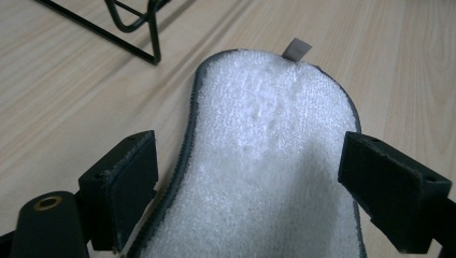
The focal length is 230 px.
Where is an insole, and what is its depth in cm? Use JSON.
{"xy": [269, 149], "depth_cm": 12.1}
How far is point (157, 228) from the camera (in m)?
0.094
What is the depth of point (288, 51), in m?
0.155
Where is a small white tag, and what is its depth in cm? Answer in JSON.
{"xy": [297, 49], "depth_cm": 15.3}
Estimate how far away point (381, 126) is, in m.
0.151
